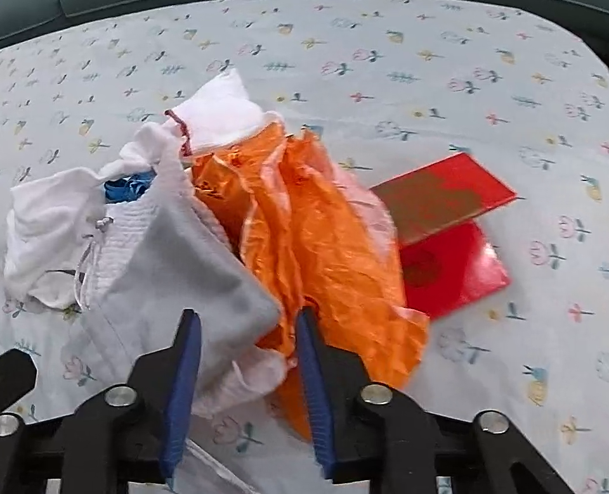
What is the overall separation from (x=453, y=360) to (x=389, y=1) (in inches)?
12.60

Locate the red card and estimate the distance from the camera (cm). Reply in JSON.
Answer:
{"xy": [450, 243], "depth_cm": 19.8}

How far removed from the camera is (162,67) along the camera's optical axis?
12.07 inches

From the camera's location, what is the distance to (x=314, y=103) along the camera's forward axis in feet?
0.857

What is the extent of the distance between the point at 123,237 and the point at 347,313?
0.117 meters

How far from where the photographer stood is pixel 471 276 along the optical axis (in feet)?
0.623

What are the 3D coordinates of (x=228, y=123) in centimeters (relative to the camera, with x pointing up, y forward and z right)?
(7.5, 22.9, -4.6)

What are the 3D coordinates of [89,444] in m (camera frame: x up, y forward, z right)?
(-0.038, 0.059, -0.038)

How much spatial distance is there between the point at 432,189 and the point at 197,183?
0.108 m

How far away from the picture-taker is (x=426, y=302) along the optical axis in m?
0.187

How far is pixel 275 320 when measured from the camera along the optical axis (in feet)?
0.421

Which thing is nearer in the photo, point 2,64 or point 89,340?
point 89,340

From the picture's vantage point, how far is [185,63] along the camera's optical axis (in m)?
0.304

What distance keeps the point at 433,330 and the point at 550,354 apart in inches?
2.65

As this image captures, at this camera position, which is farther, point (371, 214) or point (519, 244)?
point (519, 244)

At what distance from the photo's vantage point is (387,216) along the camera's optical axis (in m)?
0.154

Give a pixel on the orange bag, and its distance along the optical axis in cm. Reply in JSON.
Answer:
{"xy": [323, 256], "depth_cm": 14.8}

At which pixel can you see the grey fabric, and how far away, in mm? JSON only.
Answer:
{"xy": [184, 281], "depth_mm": 146}

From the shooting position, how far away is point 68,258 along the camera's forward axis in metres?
0.216

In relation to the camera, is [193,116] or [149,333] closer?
[149,333]
